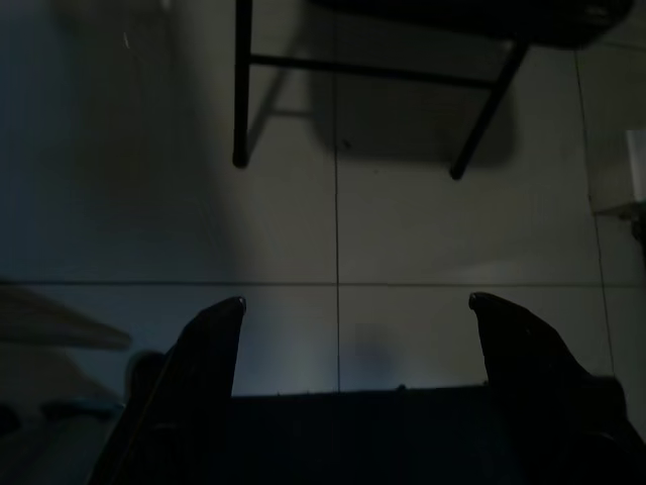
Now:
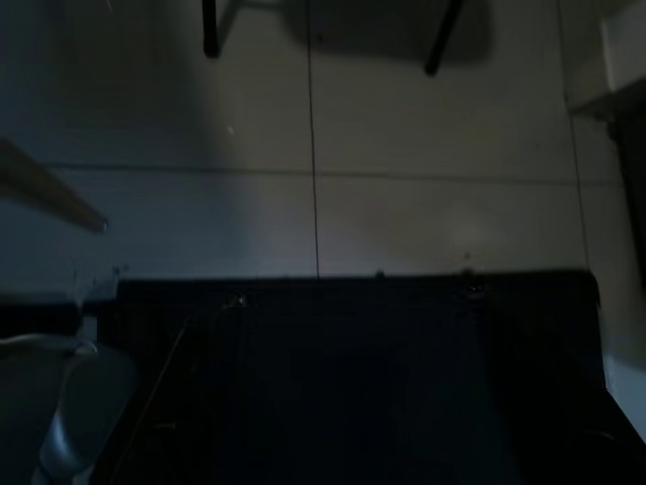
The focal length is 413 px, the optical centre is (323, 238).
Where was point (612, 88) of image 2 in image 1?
[638, 199]
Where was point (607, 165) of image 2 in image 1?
[632, 266]
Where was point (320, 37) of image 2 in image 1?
[347, 142]
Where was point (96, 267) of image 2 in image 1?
[116, 390]
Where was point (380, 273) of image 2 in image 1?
[401, 386]
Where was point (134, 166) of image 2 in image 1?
[159, 281]
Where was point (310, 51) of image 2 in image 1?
[336, 157]
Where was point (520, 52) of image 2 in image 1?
[544, 152]
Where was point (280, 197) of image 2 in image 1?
[303, 310]
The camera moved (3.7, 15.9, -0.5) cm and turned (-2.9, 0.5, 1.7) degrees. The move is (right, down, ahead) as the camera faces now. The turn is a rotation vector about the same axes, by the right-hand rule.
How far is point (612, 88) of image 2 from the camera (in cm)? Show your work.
Same point in image 1: (638, 199)
Lens distortion: small
Corrected for the turn = (638, 199) rotated by (2.9, -0.5, -1.7) degrees = (633, 169)
Parallax in y = 169 - 88 = 81 px
Pixels from centre = 169 - 238 = -69 px
Depth = (focal length * move down - pixels from centre * move ahead) / parallax = (413 * 15.9 - (-69) * (-0.5)) / 81 = (6566.7 - 34.5) / 81 = 6532.2 / 81 = 80.6 cm
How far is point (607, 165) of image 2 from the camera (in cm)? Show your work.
Same point in image 1: (632, 266)
Lens distortion: small
Corrected for the turn = (632, 266) rotated by (2.9, -0.5, -1.7) degrees = (626, 236)
Parallax in y = 236 - 165 = 71 px
Pixels from centre = 236 - 238 = -2 px
Depth = (focal length * move down - pixels from centre * move ahead) / parallax = (413 * 15.9 - (-2) * (-0.5)) / 71 = (6566.7 - 1) / 71 = 6565.7 / 71 = 92.5 cm
